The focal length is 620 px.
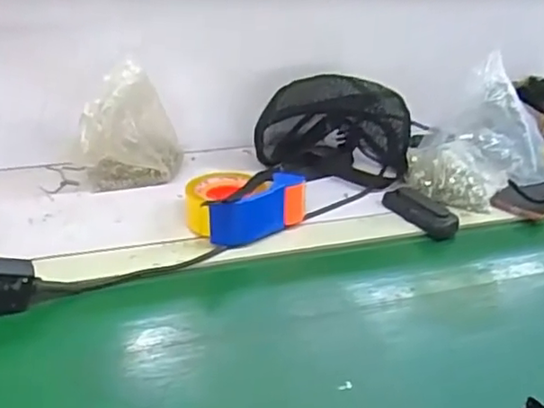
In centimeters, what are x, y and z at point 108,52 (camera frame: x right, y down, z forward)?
(-24.7, -22.9, 92.7)

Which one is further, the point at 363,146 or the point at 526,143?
the point at 363,146

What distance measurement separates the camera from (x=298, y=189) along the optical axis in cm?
81.5

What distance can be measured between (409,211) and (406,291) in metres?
0.164

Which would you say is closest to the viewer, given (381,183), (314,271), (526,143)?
(314,271)

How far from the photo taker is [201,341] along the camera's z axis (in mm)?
655

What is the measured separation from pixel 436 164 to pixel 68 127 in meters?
0.549

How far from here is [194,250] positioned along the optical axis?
778 millimetres

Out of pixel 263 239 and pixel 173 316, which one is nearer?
pixel 173 316

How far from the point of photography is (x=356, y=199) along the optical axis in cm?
92.1

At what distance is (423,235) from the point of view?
0.873m

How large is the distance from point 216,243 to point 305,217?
5.84 inches

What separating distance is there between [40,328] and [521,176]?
641 millimetres

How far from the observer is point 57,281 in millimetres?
690

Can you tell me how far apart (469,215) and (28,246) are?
616mm

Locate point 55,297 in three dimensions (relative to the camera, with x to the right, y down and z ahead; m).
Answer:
(-0.241, 0.105, 0.680)

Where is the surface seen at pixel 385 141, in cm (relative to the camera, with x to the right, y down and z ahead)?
(18.5, -10.2, 102.6)

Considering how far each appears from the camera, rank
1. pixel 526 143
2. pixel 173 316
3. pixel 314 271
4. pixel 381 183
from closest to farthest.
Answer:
pixel 173 316, pixel 314 271, pixel 526 143, pixel 381 183

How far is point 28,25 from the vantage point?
0.819m

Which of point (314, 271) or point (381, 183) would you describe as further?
point (381, 183)

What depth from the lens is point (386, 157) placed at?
3.343 feet

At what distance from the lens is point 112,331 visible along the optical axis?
0.670m

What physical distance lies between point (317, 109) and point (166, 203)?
27.4 cm
